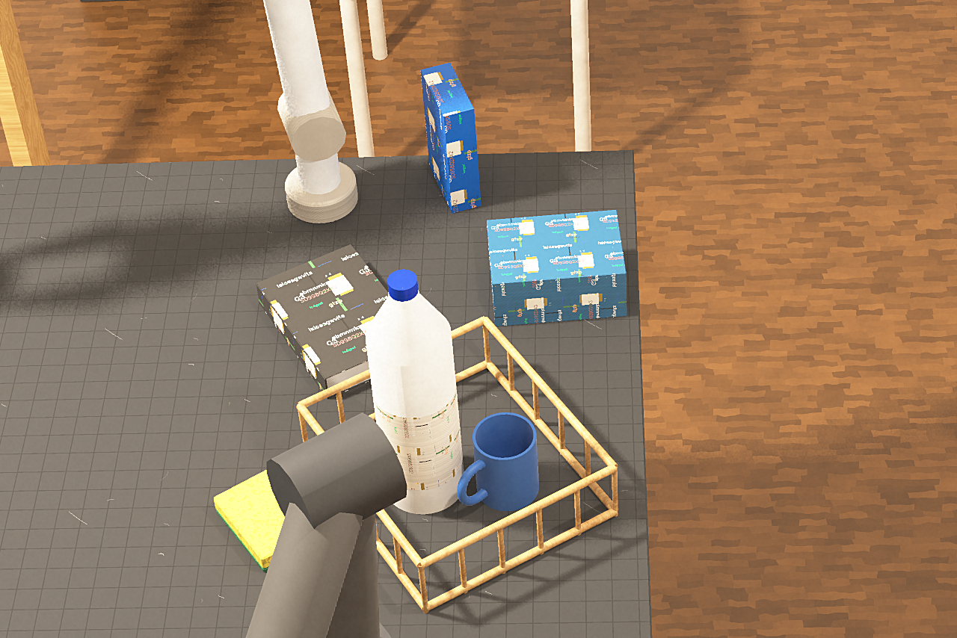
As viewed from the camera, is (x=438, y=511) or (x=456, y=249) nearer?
(x=438, y=511)

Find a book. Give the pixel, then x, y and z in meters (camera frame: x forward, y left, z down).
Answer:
[326,314], at (2.601, 0.177, -0.006)

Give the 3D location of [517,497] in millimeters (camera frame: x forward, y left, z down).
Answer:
(2407, -42, 191)

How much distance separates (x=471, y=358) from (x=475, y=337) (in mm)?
34

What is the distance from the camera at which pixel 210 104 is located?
4.179 m

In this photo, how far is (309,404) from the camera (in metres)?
2.442

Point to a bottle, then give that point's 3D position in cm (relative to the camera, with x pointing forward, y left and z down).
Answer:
(416, 394), at (228.9, 6.3, 7.7)

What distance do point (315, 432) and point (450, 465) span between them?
0.152 meters

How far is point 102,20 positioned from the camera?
14.368ft

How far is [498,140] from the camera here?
406.0 cm

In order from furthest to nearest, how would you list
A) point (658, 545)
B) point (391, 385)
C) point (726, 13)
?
point (726, 13) → point (658, 545) → point (391, 385)

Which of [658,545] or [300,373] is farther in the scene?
[658,545]

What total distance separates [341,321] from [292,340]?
0.198 feet

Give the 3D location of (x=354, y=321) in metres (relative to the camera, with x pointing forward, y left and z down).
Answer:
(2.590, 0.143, 0.003)

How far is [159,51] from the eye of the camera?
4.299 meters

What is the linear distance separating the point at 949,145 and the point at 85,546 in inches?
82.03

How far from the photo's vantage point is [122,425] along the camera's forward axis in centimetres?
254.1

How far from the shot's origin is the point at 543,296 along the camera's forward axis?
8.494 feet

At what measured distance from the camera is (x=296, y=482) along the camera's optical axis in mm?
1844
